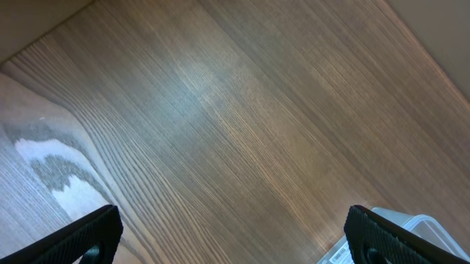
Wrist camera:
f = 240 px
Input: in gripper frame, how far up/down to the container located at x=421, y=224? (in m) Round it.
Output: 0.18 down
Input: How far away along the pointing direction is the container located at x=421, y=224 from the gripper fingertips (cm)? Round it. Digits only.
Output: 16
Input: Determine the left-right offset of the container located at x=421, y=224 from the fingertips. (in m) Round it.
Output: 0.25 to the right
